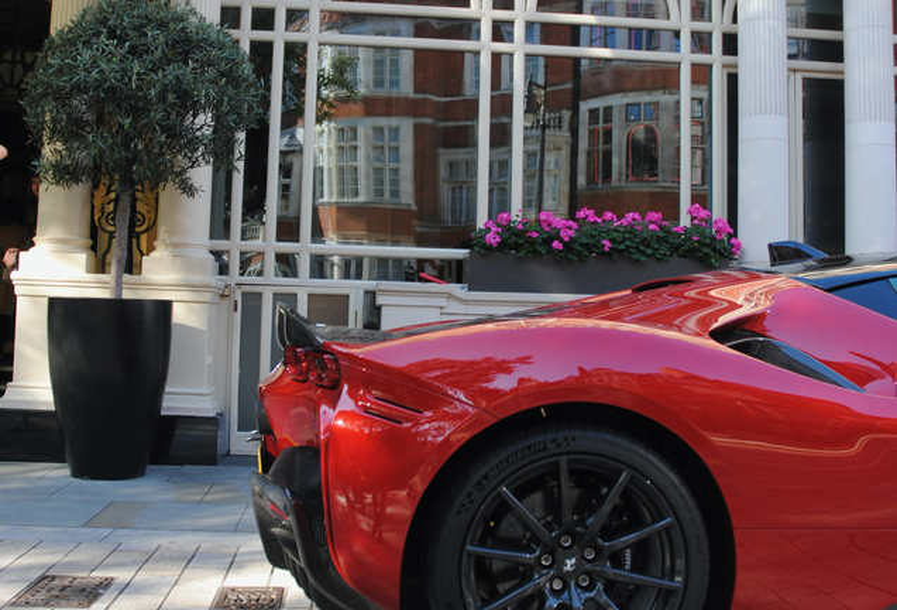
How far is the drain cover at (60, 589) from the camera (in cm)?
288.3
